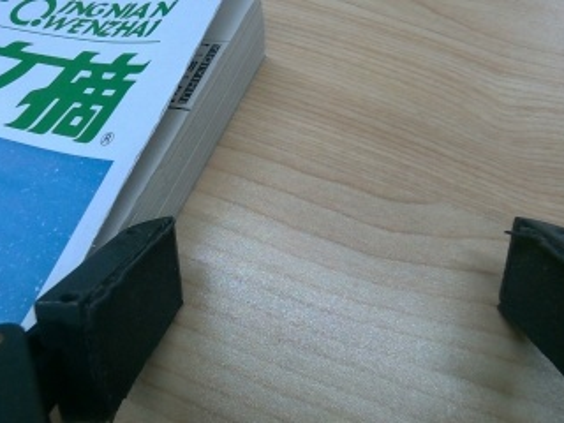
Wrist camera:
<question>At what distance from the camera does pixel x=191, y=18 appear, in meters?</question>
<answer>0.108 m</answer>
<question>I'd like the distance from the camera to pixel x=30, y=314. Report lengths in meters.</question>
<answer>0.081 m</answer>
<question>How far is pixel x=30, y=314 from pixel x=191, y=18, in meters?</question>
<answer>0.083 m</answer>
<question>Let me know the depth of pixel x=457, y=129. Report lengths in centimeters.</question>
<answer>12.1 cm</answer>
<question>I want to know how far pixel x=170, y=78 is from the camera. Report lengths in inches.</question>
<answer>4.0 in</answer>
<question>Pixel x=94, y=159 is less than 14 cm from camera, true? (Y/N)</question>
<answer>Y</answer>
